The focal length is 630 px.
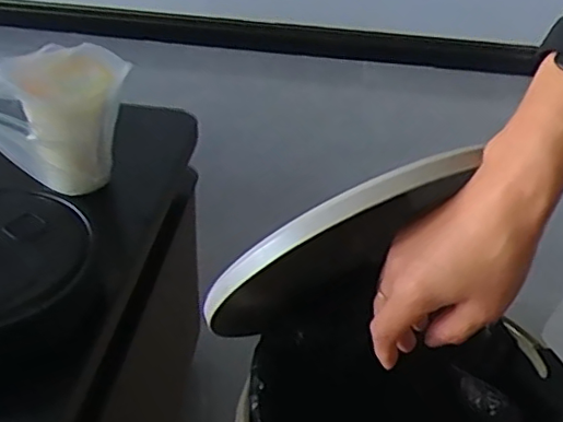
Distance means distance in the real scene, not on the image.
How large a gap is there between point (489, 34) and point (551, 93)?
72.80 inches

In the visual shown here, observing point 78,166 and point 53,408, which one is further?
point 78,166

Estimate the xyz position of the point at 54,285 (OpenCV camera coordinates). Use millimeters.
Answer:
(-161, 53, 444)

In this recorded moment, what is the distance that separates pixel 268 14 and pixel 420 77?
0.526 m

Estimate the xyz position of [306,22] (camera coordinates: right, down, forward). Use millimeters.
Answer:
(80, -598, 2010)

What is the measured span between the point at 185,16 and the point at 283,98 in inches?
27.58

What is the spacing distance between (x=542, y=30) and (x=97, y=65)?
181.8cm

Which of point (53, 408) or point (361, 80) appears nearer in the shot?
point (53, 408)

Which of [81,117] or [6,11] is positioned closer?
[81,117]

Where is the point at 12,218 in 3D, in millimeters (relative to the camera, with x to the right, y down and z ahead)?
(-216, 6, 503)

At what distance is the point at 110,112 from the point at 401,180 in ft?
1.030

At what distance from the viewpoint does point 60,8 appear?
201.8 cm

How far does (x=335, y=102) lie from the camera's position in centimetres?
175.4

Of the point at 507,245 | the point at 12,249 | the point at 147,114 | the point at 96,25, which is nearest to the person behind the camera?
the point at 507,245

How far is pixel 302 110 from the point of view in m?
1.667

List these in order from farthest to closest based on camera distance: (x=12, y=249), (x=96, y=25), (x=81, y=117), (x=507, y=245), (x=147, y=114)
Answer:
(x=96, y=25), (x=147, y=114), (x=81, y=117), (x=12, y=249), (x=507, y=245)

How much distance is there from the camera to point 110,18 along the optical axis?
2100mm

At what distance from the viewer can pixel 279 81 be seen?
71.08 inches

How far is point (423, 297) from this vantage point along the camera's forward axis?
33.9 centimetres

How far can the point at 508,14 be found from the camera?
2.043m

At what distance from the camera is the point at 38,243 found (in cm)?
48.4

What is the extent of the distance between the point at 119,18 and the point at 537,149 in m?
2.023

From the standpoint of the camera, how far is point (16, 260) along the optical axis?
18.54 inches
